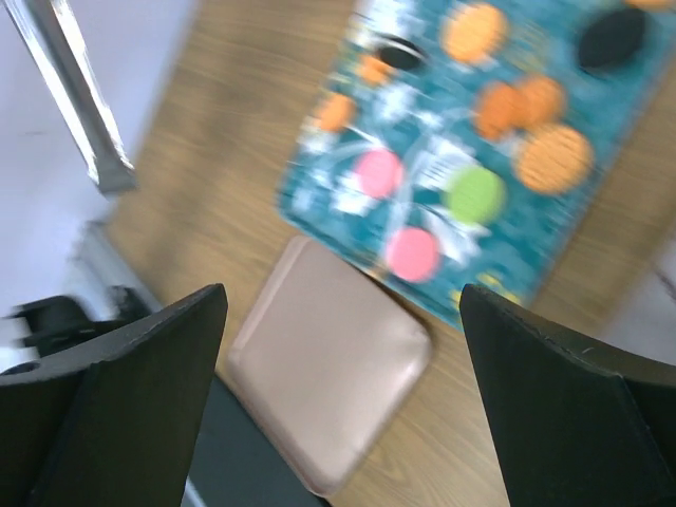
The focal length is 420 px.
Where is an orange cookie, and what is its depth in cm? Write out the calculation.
Pixel: (555, 161)
Opposite edges: (526, 142), (582, 179)
Apparent size = sqrt((582 - 526)^2 + (179 - 142)^2) = 67 px
True size ≈ 4.5 cm
Depth = focal length * true size / apparent size = 420 * 4.5 / 67 = 28.2 cm
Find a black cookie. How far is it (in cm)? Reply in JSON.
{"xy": [608, 42], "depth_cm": 26.6}
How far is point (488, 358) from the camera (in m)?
0.123
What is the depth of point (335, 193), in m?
0.396
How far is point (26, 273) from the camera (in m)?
0.692
